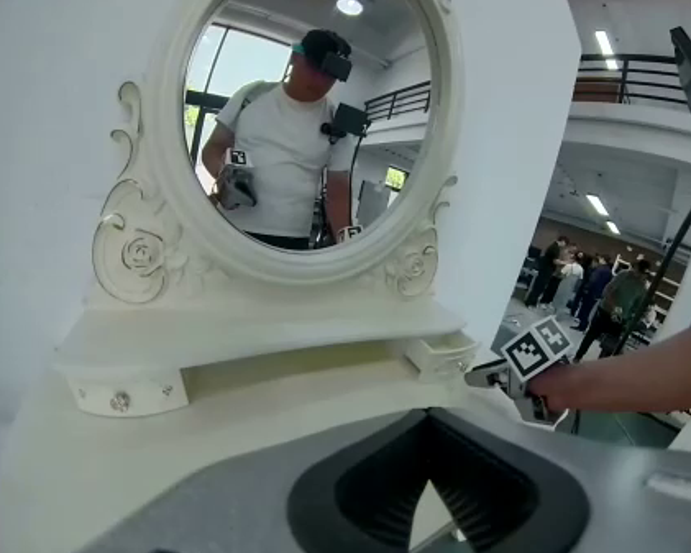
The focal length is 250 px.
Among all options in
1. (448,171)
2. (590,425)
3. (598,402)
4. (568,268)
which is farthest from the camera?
(568,268)

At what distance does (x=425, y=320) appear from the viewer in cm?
52.5

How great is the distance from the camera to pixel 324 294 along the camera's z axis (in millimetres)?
501

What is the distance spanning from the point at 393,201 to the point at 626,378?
0.516 metres

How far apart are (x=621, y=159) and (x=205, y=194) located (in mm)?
3826

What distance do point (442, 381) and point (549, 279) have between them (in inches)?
188.11

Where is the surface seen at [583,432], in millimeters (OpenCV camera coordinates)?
(1613, 1135, 1021)

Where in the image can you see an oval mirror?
[319, 104]

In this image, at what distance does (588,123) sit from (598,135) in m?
0.200

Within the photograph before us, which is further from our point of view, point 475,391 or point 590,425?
point 590,425

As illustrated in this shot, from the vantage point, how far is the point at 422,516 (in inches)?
8.42

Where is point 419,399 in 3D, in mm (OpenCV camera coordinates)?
(129, 231, 414)

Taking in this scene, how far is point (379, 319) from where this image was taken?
0.502 metres

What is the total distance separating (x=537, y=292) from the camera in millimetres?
3776

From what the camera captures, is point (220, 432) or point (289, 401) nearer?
point (220, 432)

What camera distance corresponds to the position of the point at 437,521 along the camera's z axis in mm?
206

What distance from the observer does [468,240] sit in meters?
0.638

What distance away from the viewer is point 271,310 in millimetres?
458
